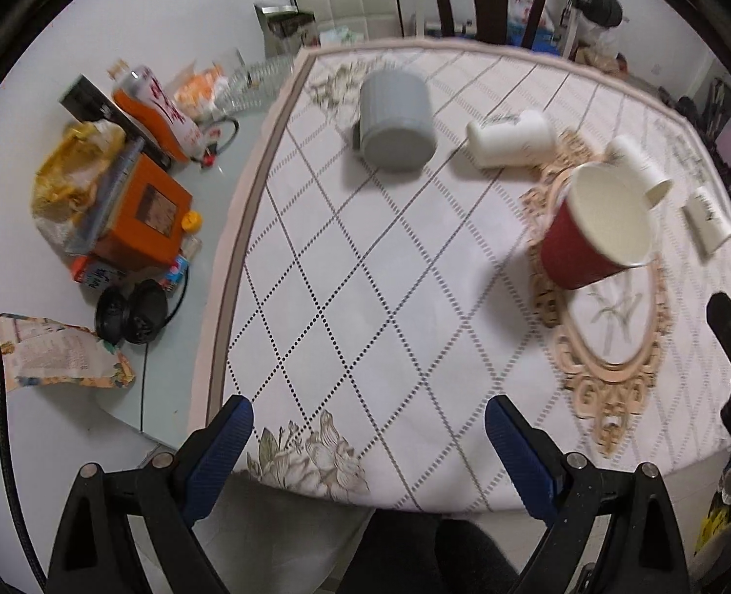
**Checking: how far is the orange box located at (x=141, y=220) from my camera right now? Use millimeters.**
About 275 millimeters

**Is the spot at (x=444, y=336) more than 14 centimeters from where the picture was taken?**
Yep

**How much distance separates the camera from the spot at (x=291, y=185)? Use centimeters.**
About 33.5 centimeters

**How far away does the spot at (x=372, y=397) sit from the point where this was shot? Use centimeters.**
About 25.5 centimeters

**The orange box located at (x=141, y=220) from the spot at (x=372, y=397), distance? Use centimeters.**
About 32.8 centimeters

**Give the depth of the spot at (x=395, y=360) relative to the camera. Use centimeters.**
About 26.1 centimeters

